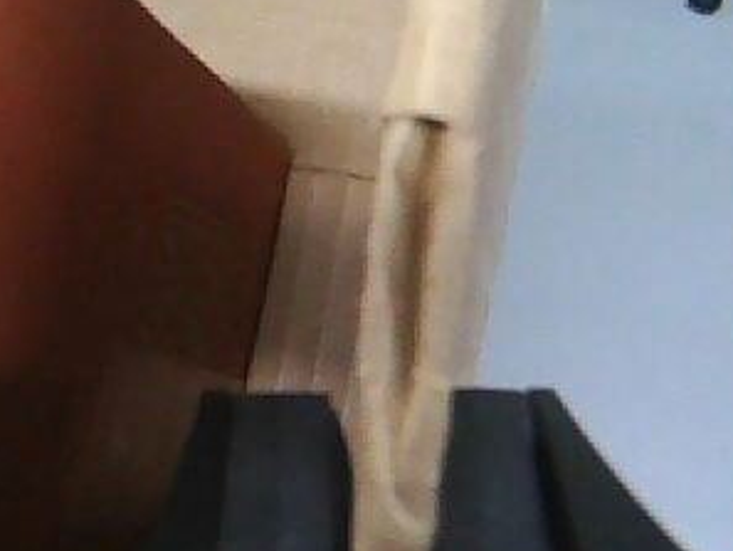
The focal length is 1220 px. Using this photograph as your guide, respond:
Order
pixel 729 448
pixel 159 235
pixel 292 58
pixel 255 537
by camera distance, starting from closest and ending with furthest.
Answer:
pixel 255 537, pixel 159 235, pixel 292 58, pixel 729 448

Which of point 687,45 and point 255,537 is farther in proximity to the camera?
point 687,45

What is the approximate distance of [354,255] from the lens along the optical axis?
291 millimetres

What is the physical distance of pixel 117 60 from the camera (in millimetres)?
202

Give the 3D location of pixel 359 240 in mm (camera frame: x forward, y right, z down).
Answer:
(291, -2, -8)

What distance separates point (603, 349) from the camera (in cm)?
122.5

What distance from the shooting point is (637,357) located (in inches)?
47.87

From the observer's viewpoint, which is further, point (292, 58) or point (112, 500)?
point (292, 58)

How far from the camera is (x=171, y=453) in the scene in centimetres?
24.9

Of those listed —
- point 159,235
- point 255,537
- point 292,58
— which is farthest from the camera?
point 292,58

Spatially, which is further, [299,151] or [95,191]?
[299,151]

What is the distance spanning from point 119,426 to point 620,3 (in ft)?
4.20

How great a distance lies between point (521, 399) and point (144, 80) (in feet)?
0.42

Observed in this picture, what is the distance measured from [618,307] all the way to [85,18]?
43.18 inches

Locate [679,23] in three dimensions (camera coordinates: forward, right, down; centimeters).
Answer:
(138.3, 36.2, -29.0)

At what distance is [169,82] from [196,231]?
0.03m

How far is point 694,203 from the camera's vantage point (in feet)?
4.20

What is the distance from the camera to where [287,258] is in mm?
292

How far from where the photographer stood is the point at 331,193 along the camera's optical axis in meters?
0.29

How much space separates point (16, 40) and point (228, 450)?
97 mm

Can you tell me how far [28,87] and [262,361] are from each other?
12.0 centimetres

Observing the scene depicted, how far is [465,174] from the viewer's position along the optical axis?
104mm

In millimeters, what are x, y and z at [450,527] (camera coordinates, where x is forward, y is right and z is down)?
(93, 6, 19)
